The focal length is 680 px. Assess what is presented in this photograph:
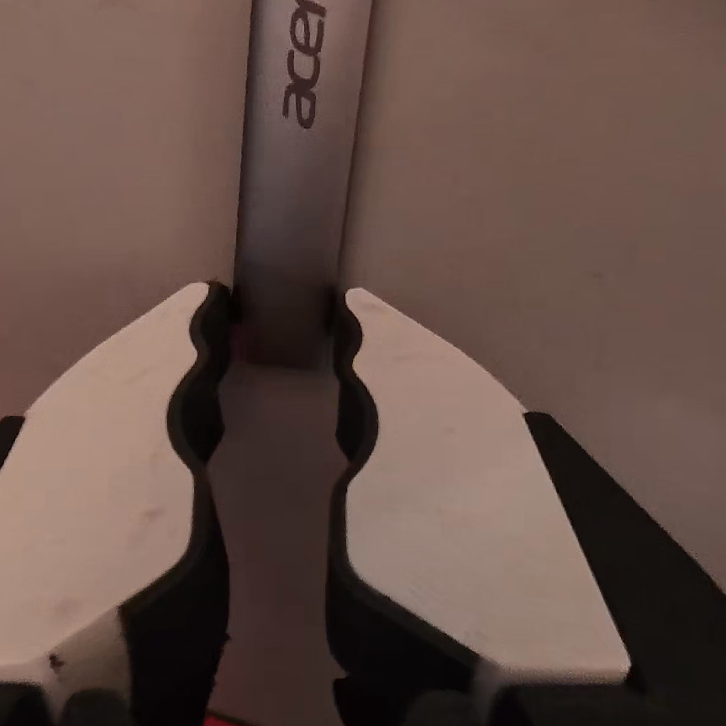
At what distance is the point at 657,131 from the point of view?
0.463 feet

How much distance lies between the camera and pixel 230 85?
0.127m

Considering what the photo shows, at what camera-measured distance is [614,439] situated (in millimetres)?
175

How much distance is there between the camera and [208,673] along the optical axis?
0.643 ft

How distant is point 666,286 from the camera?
15.7cm

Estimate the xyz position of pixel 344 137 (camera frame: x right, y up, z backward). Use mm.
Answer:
(-5, 42, -126)

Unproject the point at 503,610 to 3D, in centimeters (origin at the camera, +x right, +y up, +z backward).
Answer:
(1.3, -2.5, -7.1)

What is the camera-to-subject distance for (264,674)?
0.661ft

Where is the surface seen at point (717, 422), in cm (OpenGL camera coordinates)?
(8.3, -1.4, -17.5)

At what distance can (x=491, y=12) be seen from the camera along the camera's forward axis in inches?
5.00

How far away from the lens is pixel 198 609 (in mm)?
72

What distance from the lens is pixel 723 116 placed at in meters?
0.141
